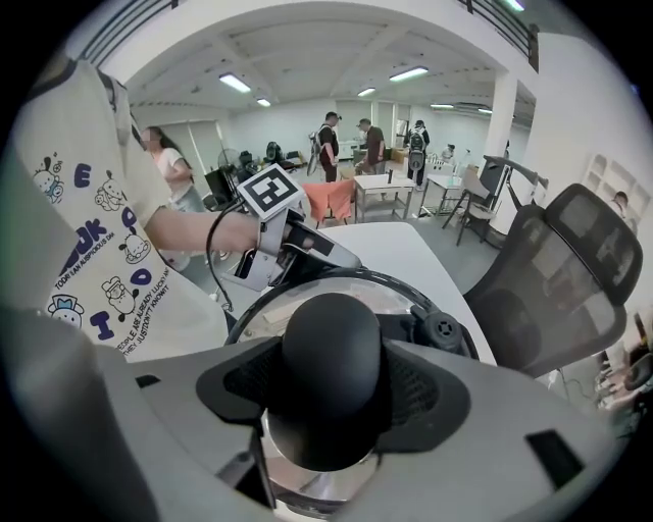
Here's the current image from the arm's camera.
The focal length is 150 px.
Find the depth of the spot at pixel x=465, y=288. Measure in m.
Its depth is about 1.24m.
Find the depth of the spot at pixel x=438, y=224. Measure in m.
Its depth is about 1.96m.
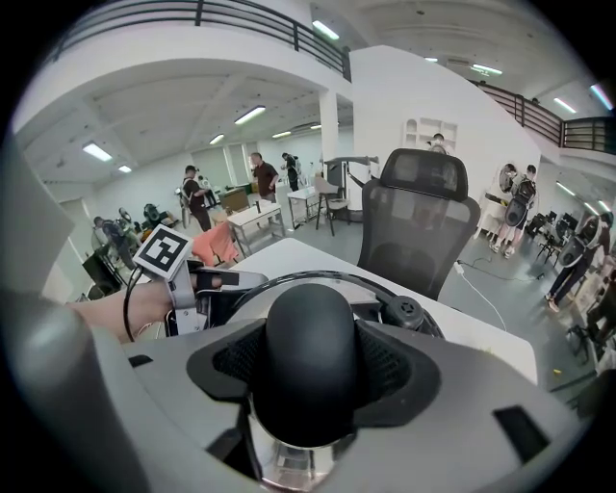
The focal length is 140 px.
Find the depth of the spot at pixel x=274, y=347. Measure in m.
Its depth is about 0.07m.
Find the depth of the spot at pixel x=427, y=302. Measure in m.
Its depth is about 0.35m.
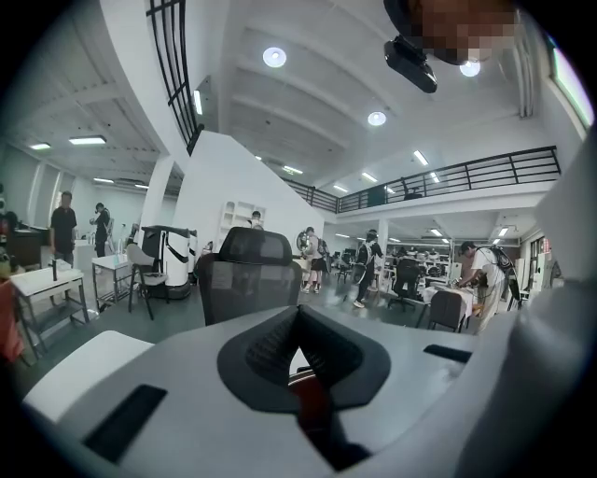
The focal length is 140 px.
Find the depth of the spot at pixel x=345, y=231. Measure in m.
Its depth is about 6.78m.
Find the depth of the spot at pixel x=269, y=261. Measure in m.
Its depth is about 0.69m.
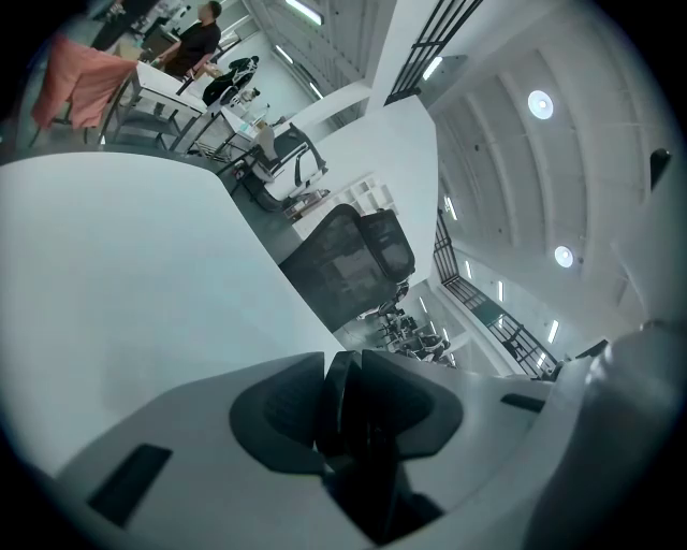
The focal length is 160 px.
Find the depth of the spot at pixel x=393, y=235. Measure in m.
Its depth is about 0.69m.
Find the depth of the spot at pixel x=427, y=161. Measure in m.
Its depth is about 2.91m.
